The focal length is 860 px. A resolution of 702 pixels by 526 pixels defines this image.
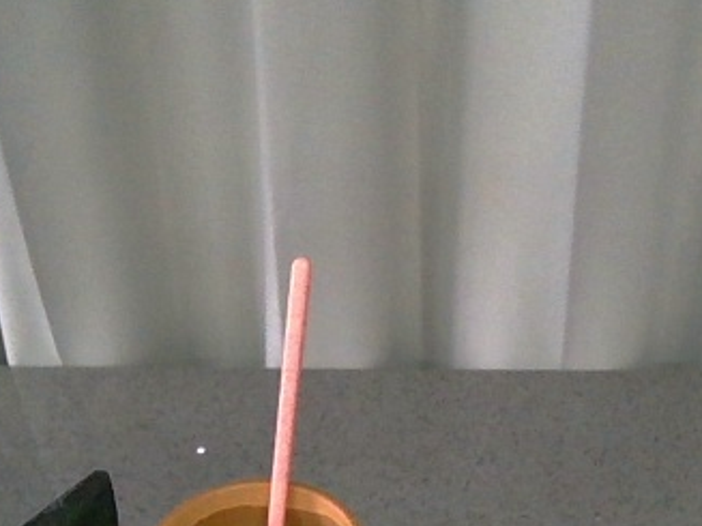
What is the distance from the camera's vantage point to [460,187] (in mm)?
591

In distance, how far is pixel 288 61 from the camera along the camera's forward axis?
1.742ft

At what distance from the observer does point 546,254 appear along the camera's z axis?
1.921 ft

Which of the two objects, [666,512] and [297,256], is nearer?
[666,512]

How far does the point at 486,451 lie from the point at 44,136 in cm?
35.3

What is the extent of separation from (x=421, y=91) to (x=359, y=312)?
16.6cm

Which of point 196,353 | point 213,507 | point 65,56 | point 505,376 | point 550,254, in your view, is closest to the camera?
point 213,507

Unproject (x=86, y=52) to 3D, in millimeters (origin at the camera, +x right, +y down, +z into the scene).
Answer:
(-167, -133, 554)

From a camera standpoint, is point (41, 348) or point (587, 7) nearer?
point (587, 7)

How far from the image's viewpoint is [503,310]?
2.029ft

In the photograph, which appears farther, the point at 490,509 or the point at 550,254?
the point at 550,254

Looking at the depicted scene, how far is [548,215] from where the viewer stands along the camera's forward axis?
0.571m

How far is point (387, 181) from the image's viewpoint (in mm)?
586

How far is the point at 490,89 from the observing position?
54.9cm

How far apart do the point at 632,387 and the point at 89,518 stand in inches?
22.43

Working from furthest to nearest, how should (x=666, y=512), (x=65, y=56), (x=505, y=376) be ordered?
(x=505, y=376) > (x=65, y=56) > (x=666, y=512)

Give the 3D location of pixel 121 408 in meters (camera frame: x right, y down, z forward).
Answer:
(-0.162, 0.104, 0.606)

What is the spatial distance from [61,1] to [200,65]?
0.094 meters

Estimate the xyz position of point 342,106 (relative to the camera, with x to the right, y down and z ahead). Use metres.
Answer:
(-0.005, -0.099, 0.550)

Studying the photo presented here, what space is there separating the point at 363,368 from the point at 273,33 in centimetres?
25.9

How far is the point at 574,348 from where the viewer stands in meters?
0.626

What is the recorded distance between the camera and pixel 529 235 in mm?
582

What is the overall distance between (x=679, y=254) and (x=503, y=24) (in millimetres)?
216
